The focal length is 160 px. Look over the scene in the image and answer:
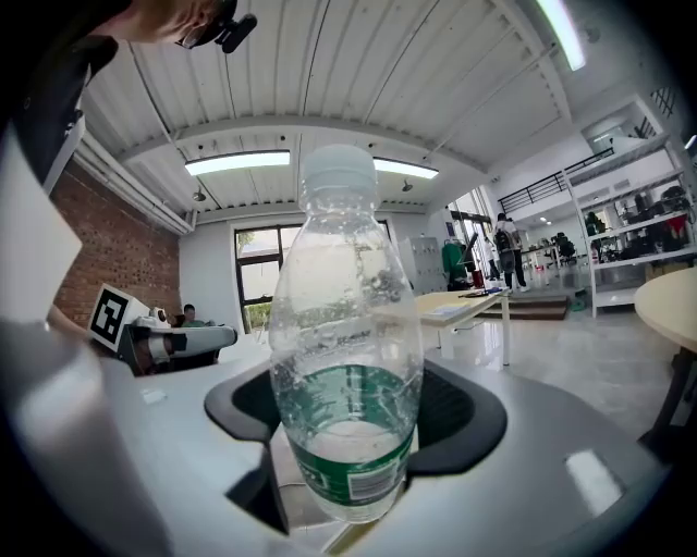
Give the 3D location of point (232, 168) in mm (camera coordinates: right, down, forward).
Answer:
(-1327, -1169, 1361)

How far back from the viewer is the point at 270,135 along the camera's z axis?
1.425 meters

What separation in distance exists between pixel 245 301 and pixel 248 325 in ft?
1.568

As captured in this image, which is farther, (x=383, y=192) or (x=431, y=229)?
(x=431, y=229)

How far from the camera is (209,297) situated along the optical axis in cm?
248.5

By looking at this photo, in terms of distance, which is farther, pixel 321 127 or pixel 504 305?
pixel 321 127

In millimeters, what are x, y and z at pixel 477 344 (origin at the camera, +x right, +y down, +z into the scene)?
(1548, 873, 1685)

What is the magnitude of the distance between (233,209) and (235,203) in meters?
0.135

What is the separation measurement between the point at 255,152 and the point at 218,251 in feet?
7.297

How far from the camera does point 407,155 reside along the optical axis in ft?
7.000

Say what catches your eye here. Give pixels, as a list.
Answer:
- brick wall (131, 251)

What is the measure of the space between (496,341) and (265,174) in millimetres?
3900

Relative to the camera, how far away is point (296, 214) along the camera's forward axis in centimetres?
314.3

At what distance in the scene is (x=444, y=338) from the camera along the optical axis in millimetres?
812

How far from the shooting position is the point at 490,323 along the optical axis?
2.138 m

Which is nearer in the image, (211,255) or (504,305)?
(504,305)

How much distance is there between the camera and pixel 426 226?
13.278 ft

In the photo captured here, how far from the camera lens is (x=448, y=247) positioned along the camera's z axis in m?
3.873
